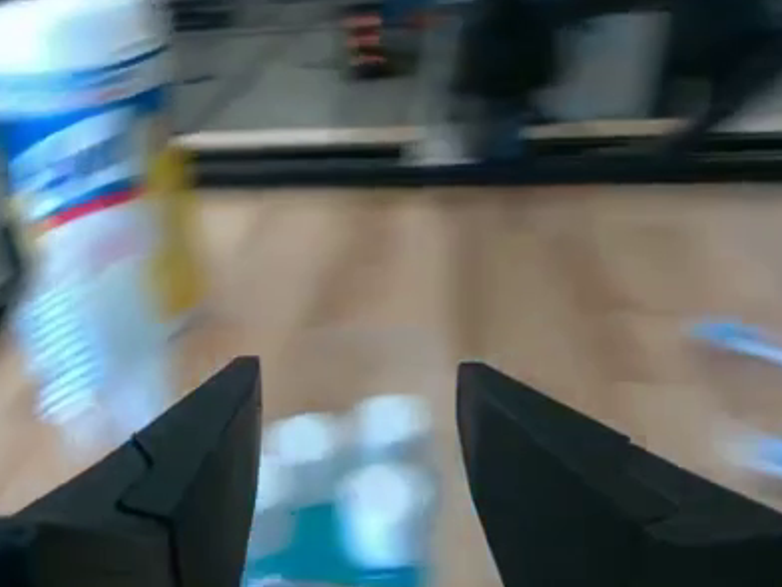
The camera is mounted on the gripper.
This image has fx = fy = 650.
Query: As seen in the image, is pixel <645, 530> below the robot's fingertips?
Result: yes
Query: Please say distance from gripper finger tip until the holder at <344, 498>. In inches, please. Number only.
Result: 8.3
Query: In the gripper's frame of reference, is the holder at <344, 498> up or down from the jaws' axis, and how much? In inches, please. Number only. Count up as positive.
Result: -5.8
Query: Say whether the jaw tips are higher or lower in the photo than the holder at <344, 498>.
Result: higher
